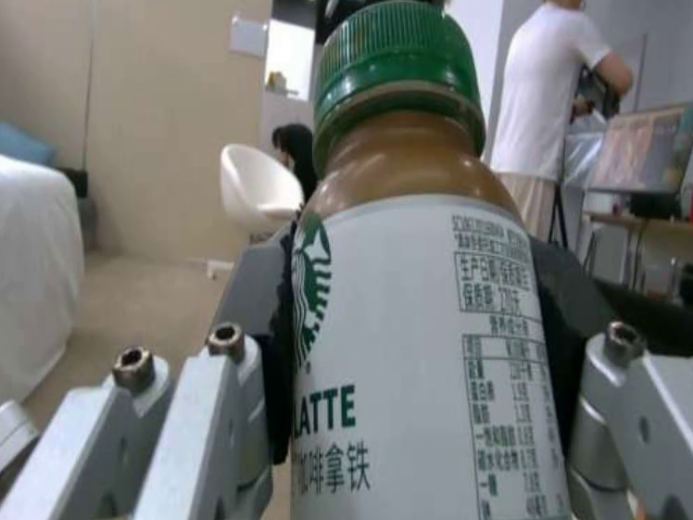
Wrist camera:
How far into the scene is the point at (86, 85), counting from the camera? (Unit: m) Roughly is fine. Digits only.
3.38
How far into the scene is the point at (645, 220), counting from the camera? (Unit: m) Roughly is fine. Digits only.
2.13
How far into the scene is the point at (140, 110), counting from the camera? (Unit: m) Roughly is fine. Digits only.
3.48
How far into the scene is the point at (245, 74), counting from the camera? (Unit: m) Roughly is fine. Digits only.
3.67
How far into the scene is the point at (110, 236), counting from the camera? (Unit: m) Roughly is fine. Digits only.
3.50
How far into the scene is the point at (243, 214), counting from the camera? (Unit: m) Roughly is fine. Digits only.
3.23
